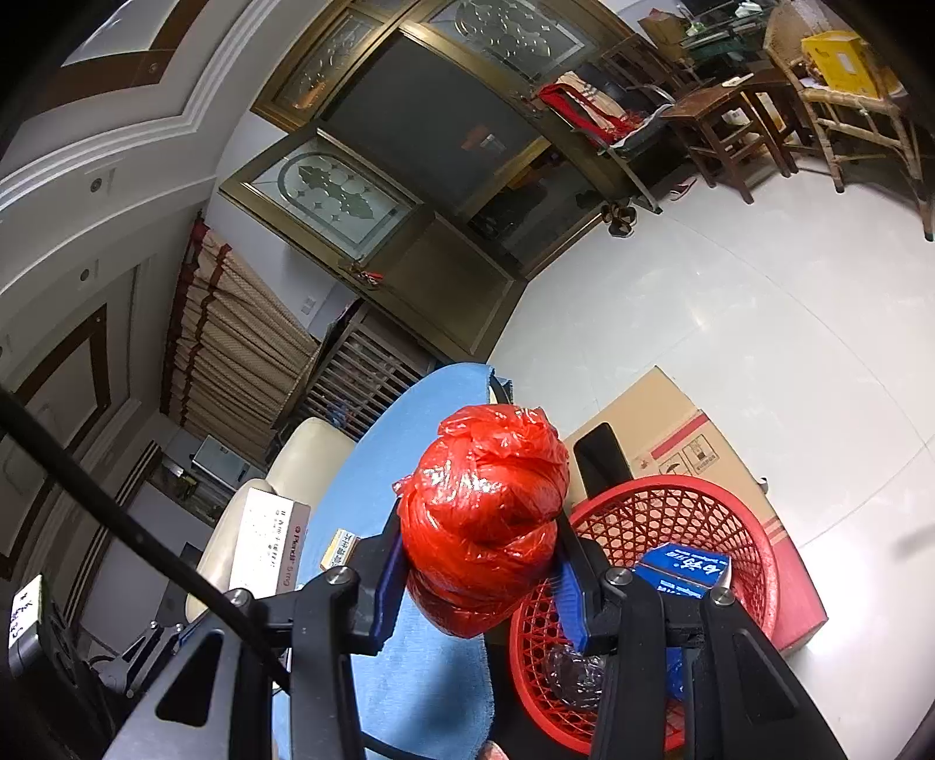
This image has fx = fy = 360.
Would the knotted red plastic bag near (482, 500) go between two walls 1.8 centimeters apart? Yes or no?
No

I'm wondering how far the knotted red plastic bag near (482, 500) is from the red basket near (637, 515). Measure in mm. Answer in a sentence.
The direct distance between the red basket near (637, 515) and the knotted red plastic bag near (482, 500) works out to 291 millimeters.

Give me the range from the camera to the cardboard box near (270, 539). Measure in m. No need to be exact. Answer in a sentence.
The depth of the cardboard box near (270, 539) is 0.17 meters.

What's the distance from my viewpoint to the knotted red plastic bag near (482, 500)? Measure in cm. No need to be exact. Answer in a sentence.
The z-distance from the camera to the knotted red plastic bag near (482, 500) is 9 centimeters.

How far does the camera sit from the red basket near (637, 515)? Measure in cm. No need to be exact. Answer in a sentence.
The red basket near (637, 515) lies at roughly 32 centimeters from the camera.

